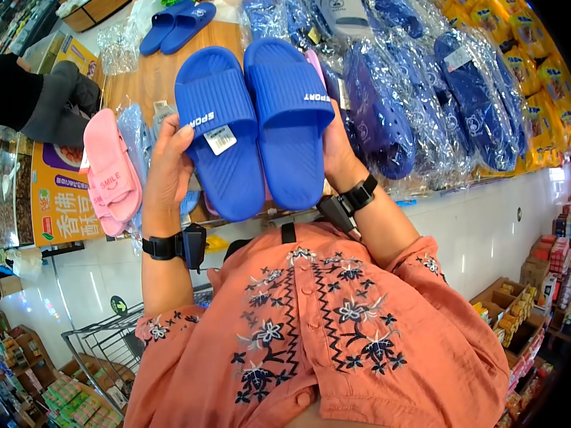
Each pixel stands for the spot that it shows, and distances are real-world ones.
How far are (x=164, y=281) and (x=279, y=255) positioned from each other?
18.5 cm

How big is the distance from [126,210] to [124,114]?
0.238m

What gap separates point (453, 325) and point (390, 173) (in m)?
0.287

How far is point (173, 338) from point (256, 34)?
2.292ft

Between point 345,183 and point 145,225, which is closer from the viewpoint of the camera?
point 145,225

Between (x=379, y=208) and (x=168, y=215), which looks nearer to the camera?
(x=168, y=215)

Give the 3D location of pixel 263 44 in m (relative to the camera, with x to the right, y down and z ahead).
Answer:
(-0.025, -0.257, 0.259)

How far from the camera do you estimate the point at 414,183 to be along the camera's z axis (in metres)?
0.459

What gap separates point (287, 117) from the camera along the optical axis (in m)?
0.302

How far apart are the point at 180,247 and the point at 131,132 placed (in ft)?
1.047

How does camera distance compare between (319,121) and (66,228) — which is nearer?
(319,121)

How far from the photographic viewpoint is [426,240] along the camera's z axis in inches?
12.23

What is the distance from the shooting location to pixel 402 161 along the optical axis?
33.3 cm

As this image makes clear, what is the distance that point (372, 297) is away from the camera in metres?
0.196

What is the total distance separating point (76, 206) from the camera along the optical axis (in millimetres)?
904

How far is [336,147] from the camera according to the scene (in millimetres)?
324

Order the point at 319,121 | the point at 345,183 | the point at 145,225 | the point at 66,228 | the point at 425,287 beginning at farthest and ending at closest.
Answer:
1. the point at 66,228
2. the point at 345,183
3. the point at 319,121
4. the point at 145,225
5. the point at 425,287

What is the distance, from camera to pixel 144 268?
0.284 m

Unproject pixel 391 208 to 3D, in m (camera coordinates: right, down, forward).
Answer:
(0.175, -0.008, 0.331)

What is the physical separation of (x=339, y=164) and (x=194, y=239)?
25.0 centimetres

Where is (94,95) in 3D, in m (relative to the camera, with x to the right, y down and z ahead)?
(-1.139, -0.736, 0.798)

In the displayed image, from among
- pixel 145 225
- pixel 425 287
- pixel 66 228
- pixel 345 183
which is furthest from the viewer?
pixel 66 228

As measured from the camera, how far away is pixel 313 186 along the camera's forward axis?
1.103 feet
